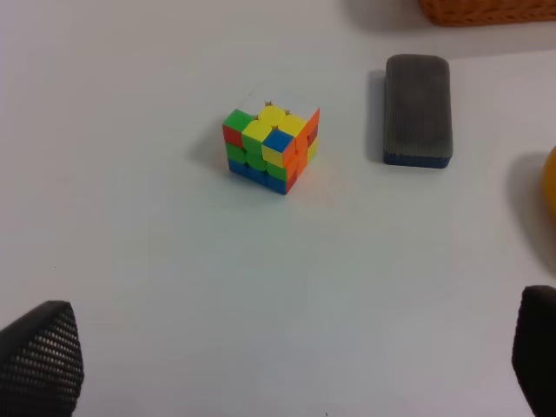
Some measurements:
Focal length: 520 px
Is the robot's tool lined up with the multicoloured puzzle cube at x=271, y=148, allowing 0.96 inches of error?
Yes.
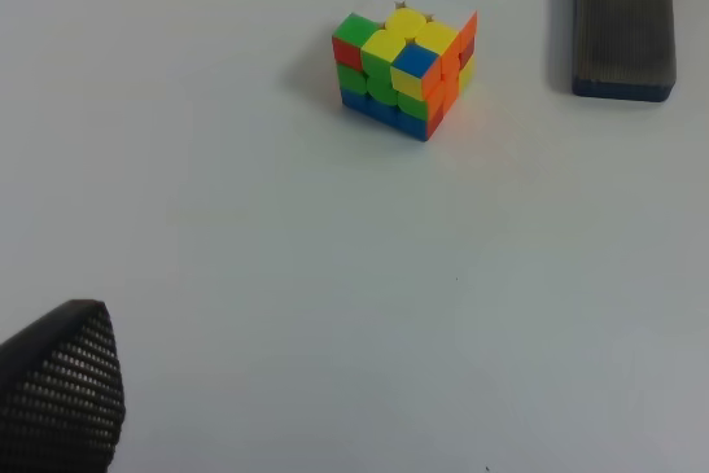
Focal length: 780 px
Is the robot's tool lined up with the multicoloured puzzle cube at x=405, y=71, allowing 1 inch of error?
Yes.
